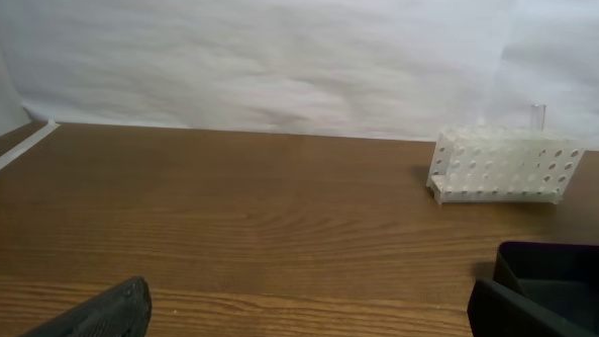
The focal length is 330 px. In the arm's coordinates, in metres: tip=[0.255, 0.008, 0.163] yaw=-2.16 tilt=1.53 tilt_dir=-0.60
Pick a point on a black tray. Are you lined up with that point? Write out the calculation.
Black tray: at (572, 272)
Spot straight below the gripper: below the picture
Gap right in the picture: about 0.266 m
Gap up in the picture: about 0.191 m
Picture right, in the arm's axes = (cos(yaw), sin(yaw)) = (cos(-2.16), sin(-2.16)) = (-0.556, -0.831)
Picture up, in the arm's axes = (-sin(yaw), cos(yaw)) = (0.831, -0.556)
Move = gap right * picture right + gap up * picture up = 0.266 * (-0.556, -0.831) + 0.191 * (0.831, -0.556) = (0.011, -0.327) m
Target = tip + move = (0.255, 0.008) + (0.011, -0.327) = (0.266, -0.319) m
Distance to move = sqrt(0.011^2 + (-0.327)^2) = 0.327 m
Lined up (within 0.02 m)? 0.327 >= 0.02, so no
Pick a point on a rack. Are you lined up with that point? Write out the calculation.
Rack: at (506, 166)
Spot straight below the gripper: below the picture
Gap right in the picture: about 0.252 m
Gap up in the picture: about 0.336 m
Picture right, in the arm's axes = (cos(yaw), sin(yaw)) = (cos(-2.16), sin(-2.16)) = (-0.556, -0.831)
Picture up, in the arm's axes = (-sin(yaw), cos(yaw)) = (0.831, -0.556)
Move = gap right * picture right + gap up * picture up = 0.252 * (-0.556, -0.831) + 0.336 * (0.831, -0.556) = (0.139, -0.396) m
Target = tip + move = (0.255, 0.008) + (0.139, -0.396) = (0.394, -0.388) m
Distance to move = sqrt(0.139^2 + (-0.396)^2) = 0.420 m
Lined up (within 0.02 m)? 0.420 >= 0.02, so no
